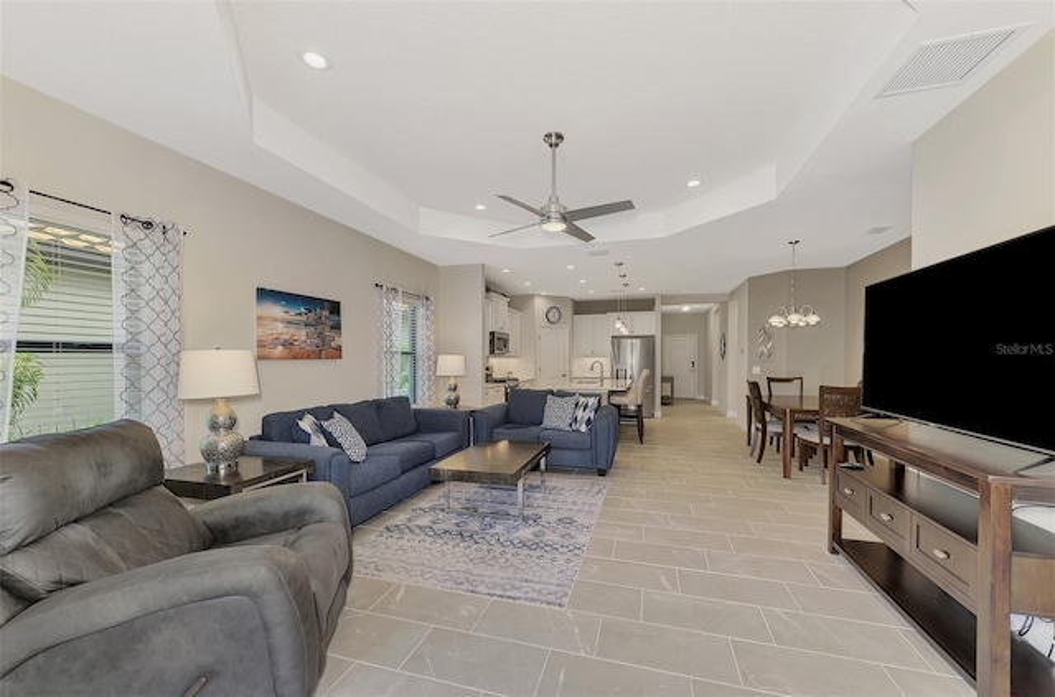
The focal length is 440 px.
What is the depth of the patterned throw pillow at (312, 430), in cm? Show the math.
Edges: (303, 415), (327, 447)
Physical span ≈ 32.1 cm
Span in the image = √((327 - 303)² + (447 - 415)²) = 40 px
Depth = focal length × physical span / span in the image = 440 × 32.1 / 40 = 353.1 cm
